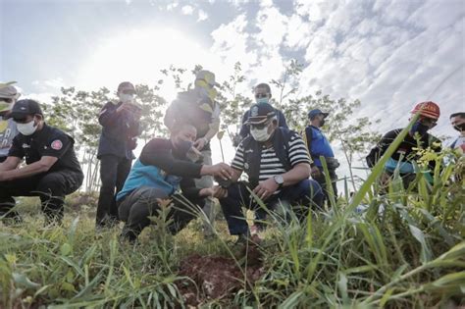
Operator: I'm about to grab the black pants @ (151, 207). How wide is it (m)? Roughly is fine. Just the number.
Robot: 0.3
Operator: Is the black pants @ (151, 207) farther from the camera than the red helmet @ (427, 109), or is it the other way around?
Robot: red helmet
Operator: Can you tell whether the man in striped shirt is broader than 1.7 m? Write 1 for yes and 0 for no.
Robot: 0
